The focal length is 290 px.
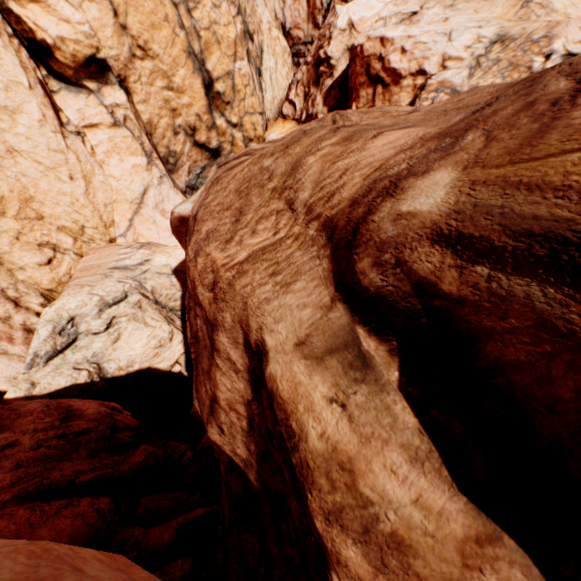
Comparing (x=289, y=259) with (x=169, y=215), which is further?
(x=169, y=215)

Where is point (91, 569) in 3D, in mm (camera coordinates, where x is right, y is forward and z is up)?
(-1892, 2758, -2650)

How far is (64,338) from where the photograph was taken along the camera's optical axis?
12.8 meters

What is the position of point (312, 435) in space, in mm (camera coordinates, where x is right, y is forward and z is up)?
(278, 3629, -1809)

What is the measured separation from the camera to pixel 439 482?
3006mm

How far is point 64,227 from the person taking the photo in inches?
639

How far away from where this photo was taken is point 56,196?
16.0 meters

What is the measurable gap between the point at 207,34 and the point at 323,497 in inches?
1128

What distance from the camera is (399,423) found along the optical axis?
3398mm

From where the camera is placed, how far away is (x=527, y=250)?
2518 millimetres

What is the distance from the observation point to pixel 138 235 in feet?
63.1

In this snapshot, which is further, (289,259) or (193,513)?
(193,513)

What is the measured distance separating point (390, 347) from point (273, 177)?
391 centimetres

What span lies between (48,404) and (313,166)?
11892 mm

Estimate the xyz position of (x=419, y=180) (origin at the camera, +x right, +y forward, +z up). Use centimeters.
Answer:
(173, 388, 147)

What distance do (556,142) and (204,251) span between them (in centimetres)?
557

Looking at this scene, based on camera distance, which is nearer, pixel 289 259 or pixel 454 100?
pixel 289 259

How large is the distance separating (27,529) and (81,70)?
22.7 metres

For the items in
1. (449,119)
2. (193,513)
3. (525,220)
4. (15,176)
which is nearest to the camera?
(525,220)

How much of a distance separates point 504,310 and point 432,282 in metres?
0.71

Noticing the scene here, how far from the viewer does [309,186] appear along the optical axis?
5141 mm

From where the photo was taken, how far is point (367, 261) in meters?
3.73

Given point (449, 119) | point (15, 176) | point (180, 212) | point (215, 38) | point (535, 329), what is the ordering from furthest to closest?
1. point (215, 38)
2. point (15, 176)
3. point (180, 212)
4. point (449, 119)
5. point (535, 329)
